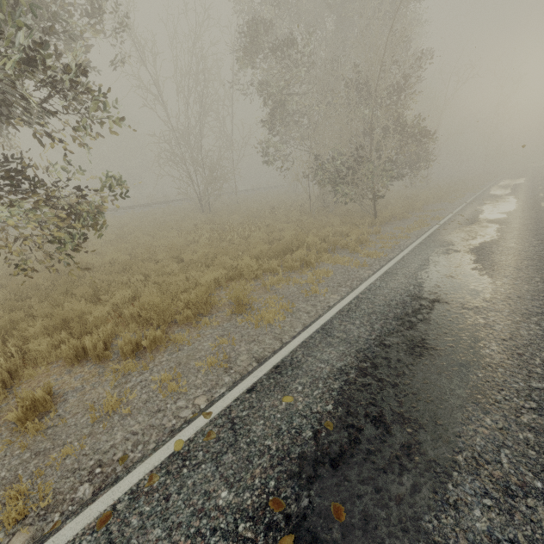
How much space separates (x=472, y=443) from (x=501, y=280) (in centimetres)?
507

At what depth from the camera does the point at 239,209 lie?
22.4 meters

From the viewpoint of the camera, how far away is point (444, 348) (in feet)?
13.9

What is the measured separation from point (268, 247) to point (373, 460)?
8.72 metres

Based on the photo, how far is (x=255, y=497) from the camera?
8.17 feet

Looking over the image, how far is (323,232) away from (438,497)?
10.2m

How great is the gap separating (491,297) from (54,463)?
299 inches

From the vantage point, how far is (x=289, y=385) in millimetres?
3824

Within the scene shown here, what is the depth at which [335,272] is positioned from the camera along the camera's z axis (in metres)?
8.37

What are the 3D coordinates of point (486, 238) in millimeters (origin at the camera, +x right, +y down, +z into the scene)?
(7562, -1194, 9737)

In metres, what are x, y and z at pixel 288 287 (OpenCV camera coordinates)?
(0.46, 0.44, 7.52)

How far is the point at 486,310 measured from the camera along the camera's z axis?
203 inches

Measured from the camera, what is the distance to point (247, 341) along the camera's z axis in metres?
5.25

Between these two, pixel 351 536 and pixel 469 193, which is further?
pixel 469 193

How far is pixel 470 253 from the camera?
8.33 m

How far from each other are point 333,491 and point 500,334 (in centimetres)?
381

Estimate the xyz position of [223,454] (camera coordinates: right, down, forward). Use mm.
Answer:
(-521, 1957, 2931)

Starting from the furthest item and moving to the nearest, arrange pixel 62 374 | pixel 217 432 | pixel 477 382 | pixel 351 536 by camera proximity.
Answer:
pixel 62 374
pixel 477 382
pixel 217 432
pixel 351 536

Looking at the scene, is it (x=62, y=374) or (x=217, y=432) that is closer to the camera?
(x=217, y=432)

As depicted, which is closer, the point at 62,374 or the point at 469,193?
the point at 62,374

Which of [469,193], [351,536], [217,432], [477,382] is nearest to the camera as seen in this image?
[351,536]

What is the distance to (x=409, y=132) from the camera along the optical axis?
44.4ft
